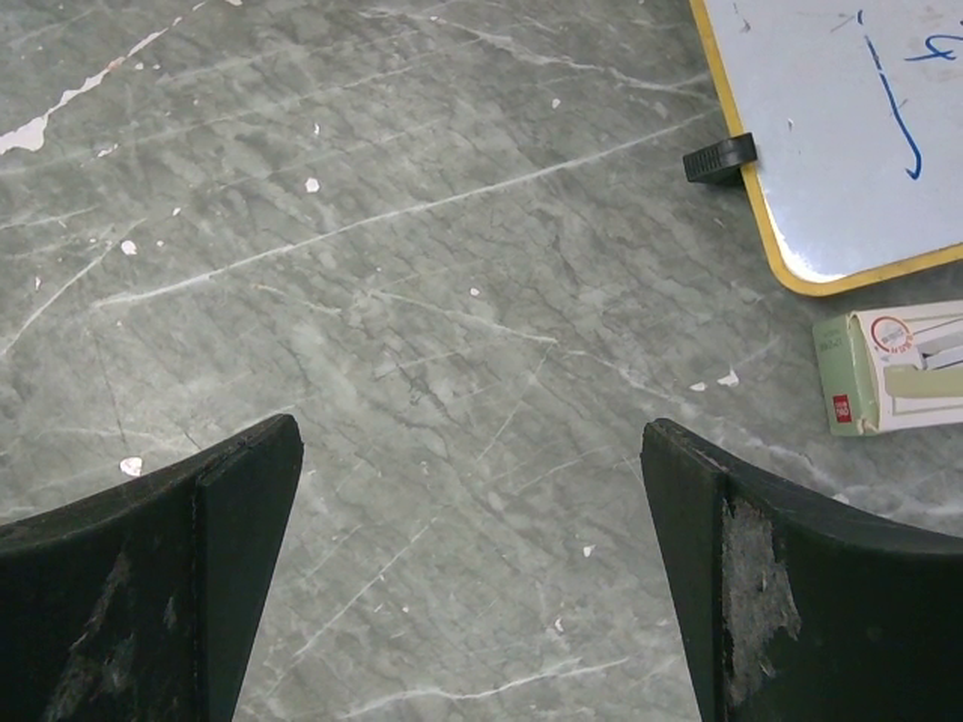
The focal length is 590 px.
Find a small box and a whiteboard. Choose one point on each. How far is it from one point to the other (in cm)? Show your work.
Small box: at (891, 361), depth ≈ 25.1 cm
Whiteboard: at (847, 94), depth ≈ 25.4 cm
Gap across the image ≈ 11.7 cm
Depth gap = 25.4 − 25.1 = 0.3 cm
Total distance = √(gap across the image² + depth gap²) = √(11.7² + 0.3²) = 11.7 cm
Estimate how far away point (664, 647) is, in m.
0.271
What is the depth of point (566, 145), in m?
0.301
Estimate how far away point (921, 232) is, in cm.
24.2
